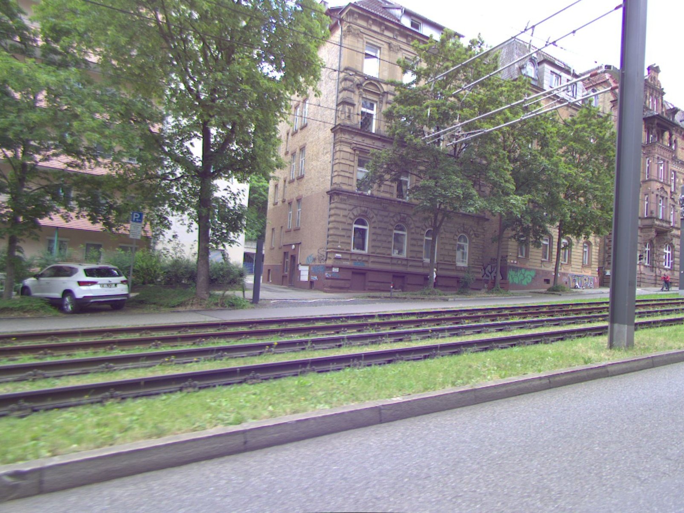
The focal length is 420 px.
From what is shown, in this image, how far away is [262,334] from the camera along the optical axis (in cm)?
849

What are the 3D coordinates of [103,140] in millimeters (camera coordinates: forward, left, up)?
(10884, 6017, 2812)

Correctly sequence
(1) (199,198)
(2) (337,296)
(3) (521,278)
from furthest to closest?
(3) (521,278), (2) (337,296), (1) (199,198)

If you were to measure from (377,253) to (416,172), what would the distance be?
18.7 feet

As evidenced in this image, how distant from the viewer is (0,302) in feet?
42.8

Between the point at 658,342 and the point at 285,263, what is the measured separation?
2732cm

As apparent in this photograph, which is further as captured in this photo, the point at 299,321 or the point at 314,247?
the point at 314,247

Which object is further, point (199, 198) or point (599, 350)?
point (199, 198)

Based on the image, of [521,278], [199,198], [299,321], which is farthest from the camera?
[521,278]

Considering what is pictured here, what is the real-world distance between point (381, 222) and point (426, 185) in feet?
21.8

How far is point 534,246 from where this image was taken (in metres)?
34.1

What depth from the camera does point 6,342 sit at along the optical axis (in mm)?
7713

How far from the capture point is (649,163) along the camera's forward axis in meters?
41.5

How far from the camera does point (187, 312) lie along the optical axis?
43.8ft

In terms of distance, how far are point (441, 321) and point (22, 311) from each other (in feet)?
41.1

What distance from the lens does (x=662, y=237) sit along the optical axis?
4517 cm

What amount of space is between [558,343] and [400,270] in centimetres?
2018

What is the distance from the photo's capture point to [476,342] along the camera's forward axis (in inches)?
293

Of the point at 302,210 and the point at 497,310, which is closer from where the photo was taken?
the point at 497,310

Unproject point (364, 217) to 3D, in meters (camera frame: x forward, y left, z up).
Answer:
(26.53, -1.47, 2.35)

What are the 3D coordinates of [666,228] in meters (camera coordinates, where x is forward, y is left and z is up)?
(44.68, -35.48, 2.99)

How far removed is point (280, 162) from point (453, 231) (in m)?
17.0

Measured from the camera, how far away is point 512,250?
108ft
